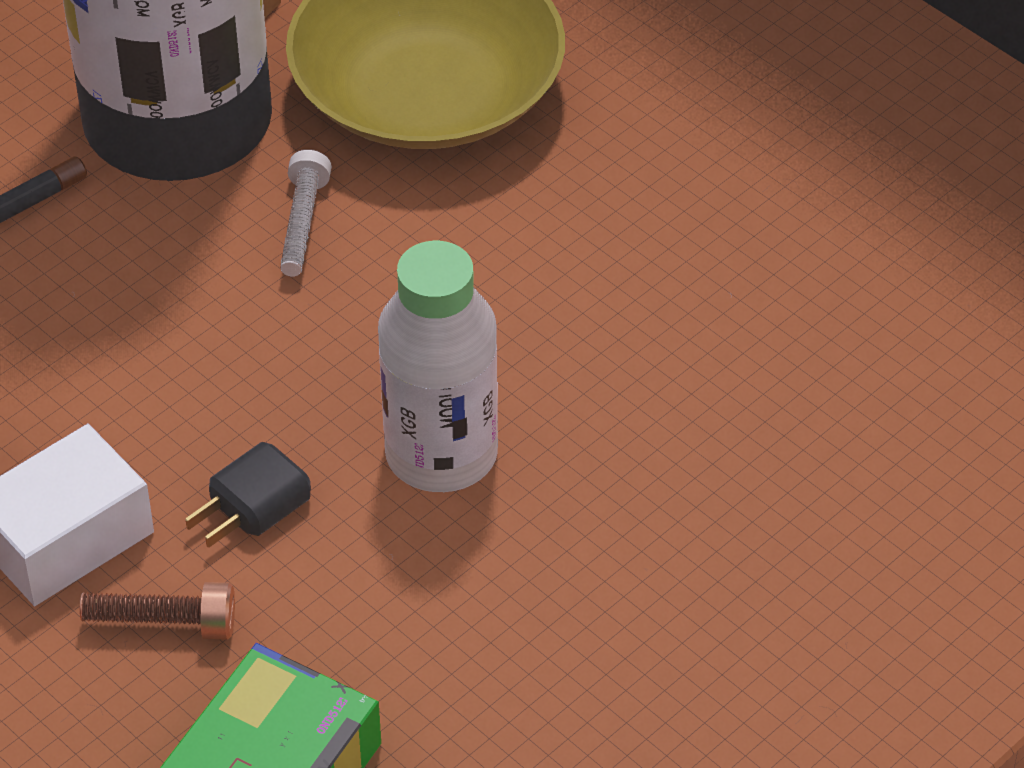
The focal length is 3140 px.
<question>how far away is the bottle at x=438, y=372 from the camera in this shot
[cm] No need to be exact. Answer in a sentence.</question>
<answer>Its depth is about 125 centimeters.</answer>
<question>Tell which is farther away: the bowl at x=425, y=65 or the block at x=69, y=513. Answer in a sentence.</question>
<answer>The bowl is the more distant one.</answer>
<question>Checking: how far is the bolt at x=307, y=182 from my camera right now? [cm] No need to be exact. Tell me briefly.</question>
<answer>Approximately 141 centimeters.</answer>
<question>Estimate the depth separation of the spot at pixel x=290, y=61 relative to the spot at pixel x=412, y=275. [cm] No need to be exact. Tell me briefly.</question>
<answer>19 centimeters.</answer>
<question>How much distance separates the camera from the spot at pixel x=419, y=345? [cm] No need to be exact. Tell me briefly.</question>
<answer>Looks like 125 centimeters.</answer>
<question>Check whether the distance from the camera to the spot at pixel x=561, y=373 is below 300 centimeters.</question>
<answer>yes</answer>
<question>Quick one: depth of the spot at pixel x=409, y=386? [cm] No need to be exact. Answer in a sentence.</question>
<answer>That's 126 centimeters.</answer>
